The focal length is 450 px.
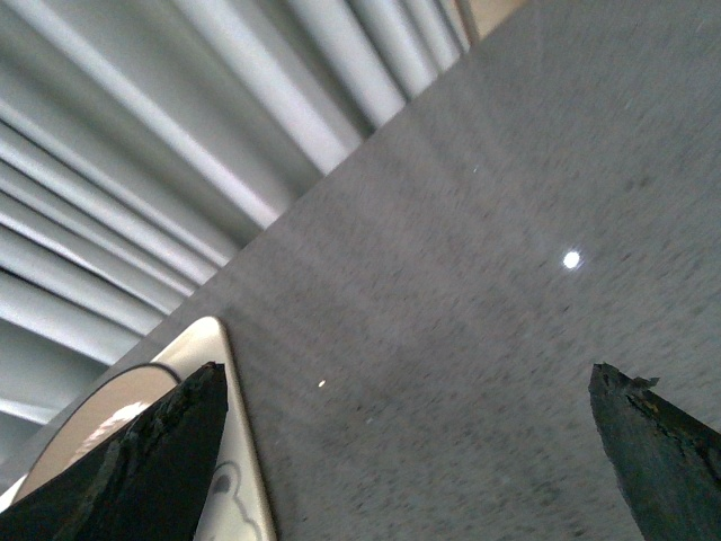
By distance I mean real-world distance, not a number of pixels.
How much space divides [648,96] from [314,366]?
0.295m

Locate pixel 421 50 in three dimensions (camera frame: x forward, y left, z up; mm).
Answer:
(447, -61, 226)

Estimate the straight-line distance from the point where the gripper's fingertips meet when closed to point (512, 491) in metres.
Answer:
0.153

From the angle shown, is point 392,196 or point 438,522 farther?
point 392,196

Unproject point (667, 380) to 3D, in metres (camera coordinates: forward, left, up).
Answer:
(0.202, -0.139, -0.047)

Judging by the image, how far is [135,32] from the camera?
37.6cm

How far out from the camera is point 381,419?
0.278 m

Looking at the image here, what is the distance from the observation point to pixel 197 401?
0.083 m

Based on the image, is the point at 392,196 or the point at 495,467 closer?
the point at 495,467

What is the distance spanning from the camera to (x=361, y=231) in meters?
0.393

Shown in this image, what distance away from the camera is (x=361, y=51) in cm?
43.0

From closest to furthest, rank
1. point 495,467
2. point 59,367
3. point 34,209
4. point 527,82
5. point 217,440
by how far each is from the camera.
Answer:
point 217,440 → point 495,467 → point 527,82 → point 34,209 → point 59,367

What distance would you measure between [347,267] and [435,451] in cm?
17.5

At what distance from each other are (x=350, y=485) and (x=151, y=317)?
0.341 metres

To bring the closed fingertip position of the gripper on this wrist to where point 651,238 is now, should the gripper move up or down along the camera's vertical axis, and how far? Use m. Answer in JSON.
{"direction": "up", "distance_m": 0.043}

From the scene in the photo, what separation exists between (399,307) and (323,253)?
0.114 m

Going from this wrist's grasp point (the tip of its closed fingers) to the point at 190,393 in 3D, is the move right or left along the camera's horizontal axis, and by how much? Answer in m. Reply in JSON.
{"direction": "left", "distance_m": 0.040}

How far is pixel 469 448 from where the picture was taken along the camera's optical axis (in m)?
0.237

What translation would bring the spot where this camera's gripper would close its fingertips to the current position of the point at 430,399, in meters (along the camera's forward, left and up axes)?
(0.165, -0.034, -0.051)

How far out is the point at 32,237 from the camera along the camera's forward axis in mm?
404

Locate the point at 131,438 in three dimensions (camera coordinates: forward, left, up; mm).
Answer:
(72, 37, -26)

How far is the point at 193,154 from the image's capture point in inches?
16.96

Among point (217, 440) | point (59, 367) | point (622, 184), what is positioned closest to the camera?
point (217, 440)

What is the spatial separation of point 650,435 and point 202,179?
45.7 centimetres

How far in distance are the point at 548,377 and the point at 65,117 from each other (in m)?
0.419

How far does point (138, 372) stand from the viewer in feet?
1.245

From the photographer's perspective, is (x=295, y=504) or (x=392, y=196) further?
(x=392, y=196)
